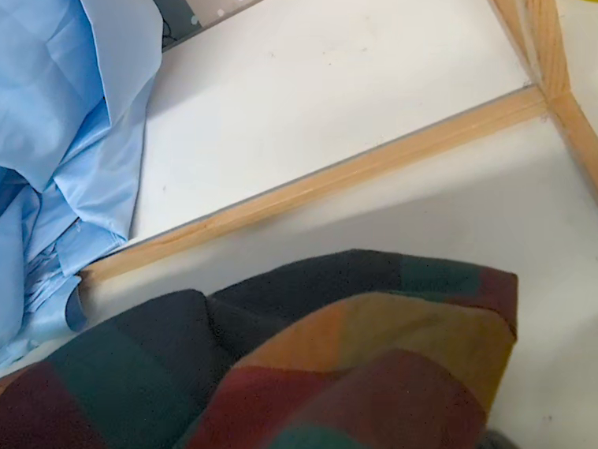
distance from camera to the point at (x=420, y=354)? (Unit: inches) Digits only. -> 7.5
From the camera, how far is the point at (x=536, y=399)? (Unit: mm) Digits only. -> 304
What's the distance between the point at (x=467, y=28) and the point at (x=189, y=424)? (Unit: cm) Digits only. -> 32.7
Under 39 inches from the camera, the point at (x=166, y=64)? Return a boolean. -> True
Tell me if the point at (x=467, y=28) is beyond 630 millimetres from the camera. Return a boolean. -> False
